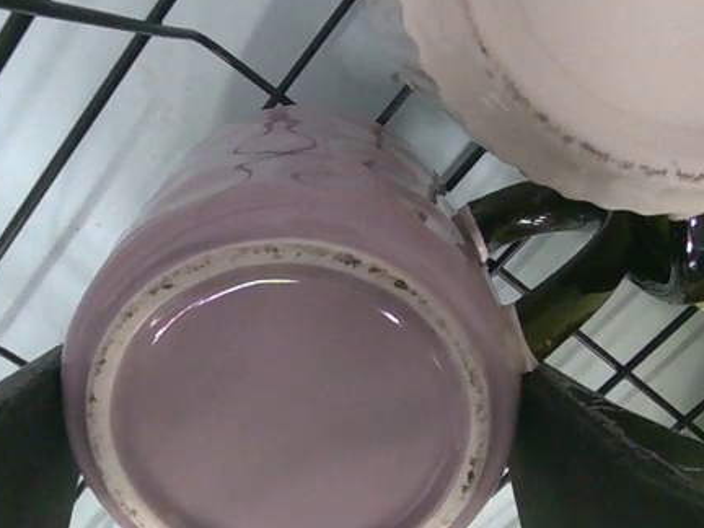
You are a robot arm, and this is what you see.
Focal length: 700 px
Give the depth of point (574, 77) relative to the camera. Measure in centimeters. Its depth is about 9.2 cm.
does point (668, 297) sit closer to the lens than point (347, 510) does No.
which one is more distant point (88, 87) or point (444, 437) Point (88, 87).
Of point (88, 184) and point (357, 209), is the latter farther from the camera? No.
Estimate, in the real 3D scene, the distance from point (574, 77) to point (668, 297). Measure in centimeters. About 7.2 cm, straight-line.
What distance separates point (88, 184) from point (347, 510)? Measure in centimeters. Just about 14.4 cm.
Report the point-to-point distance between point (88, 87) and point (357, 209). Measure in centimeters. About 13.7 cm.
